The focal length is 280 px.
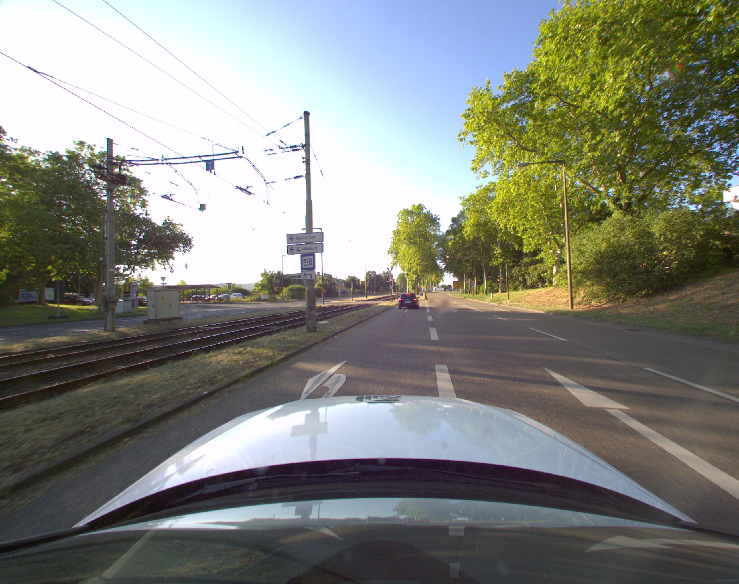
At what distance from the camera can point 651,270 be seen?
49.5 feet

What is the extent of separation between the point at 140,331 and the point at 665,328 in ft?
66.7

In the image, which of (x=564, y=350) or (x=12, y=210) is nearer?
(x=564, y=350)

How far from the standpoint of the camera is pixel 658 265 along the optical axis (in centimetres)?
1486

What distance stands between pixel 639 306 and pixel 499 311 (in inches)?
293

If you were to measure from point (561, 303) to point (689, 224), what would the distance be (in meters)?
8.82

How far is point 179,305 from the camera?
579 inches

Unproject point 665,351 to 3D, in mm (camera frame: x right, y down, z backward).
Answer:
(6910, 1442, -6584)

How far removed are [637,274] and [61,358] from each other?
2421 centimetres

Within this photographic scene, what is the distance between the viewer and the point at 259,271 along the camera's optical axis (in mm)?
62462

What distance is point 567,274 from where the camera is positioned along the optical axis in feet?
63.9

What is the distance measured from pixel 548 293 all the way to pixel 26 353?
33725 millimetres

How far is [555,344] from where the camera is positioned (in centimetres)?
782

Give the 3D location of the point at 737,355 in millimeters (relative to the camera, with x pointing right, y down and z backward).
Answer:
(8041, 1428, -6135)

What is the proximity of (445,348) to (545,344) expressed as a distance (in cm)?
292

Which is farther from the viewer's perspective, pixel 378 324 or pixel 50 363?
pixel 378 324

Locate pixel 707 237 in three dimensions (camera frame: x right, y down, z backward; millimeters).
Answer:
(16871, -2643, -14012)

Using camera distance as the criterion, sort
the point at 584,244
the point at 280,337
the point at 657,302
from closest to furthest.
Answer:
the point at 280,337 < the point at 657,302 < the point at 584,244

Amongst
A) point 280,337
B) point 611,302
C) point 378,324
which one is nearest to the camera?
point 280,337

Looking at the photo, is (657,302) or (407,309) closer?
(657,302)

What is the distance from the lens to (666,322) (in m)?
10.2

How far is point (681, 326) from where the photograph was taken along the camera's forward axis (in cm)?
919

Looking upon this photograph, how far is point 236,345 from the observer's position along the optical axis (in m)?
8.51
